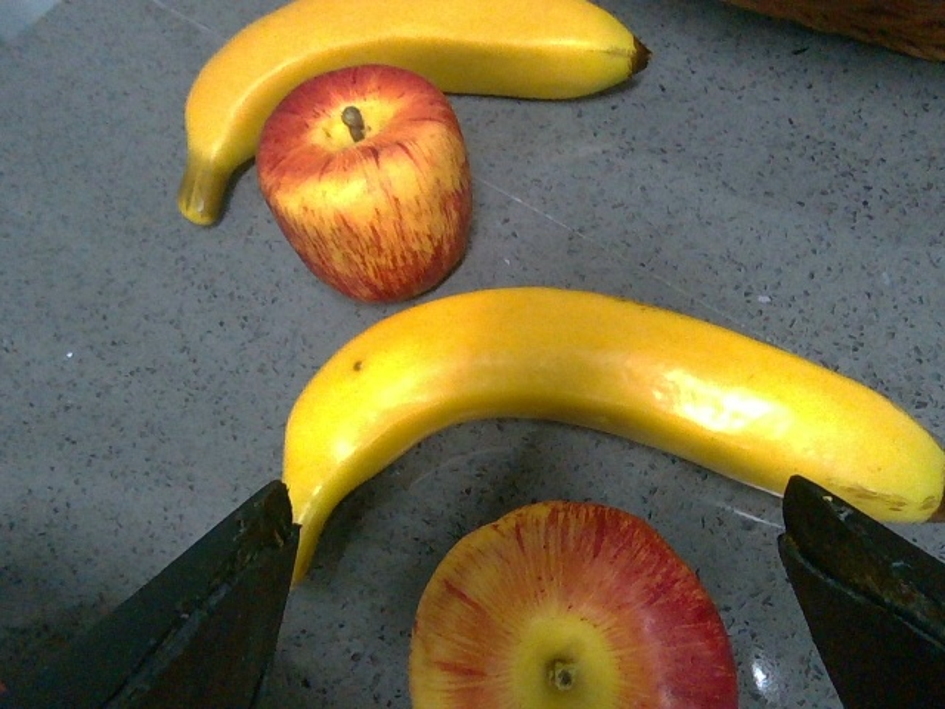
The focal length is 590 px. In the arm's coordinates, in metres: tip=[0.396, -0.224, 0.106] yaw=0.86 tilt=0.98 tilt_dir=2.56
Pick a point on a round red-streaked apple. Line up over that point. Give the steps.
Round red-streaked apple: at (573, 621)
Going straight down, the gripper lands at: (533, 514)
Offset right in the image ≈ 0.007 m
Offset up in the image ≈ -0.020 m
Image right, in the arm's axes = (cos(yaw), sin(yaw)) = (cos(0.86), sin(0.86)) = (0.652, 0.758)
Image up, in the arm's axes = (-sin(yaw), cos(yaw)) = (-0.758, 0.652)
Move = offset right × image right + offset up × image up = 0.007 × (0.652, 0.758) + (-0.020) × (-0.758, 0.652) = (0.020, -0.008) m
New position = tip + move = (0.396, -0.224) + (0.020, -0.008) = (0.416, -0.232) m
Distance to move = √(0.020² + (-0.008)²) = 0.022 m
Lined up before moving (within 0.02 m)? 0.022 ≥ 0.02, so no
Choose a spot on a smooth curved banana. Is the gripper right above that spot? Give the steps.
Smooth curved banana: at (591, 377)
Going straight down, the gripper lands at: (533, 514)
Offset right in the image ≈ 0.016 m
Offset up in the image ≈ 0.043 m
Image right, in the arm's axes = (cos(yaw), sin(yaw)) = (cos(0.86), sin(0.86)) = (0.652, 0.758)
Image up, in the arm's axes = (-sin(yaw), cos(yaw)) = (-0.758, 0.652)
Move = offset right × image right + offset up × image up = 0.016 × (0.652, 0.758) + 0.043 × (-0.758, 0.652) = (-0.022, 0.040) m
New position = tip + move = (0.396, -0.224) + (-0.022, 0.040) = (0.374, -0.184) m
Distance to move = √((-0.022)² + 0.040²) = 0.046 m
Lined up (within 0.02 m)? 0.046 ≥ 0.02, so no
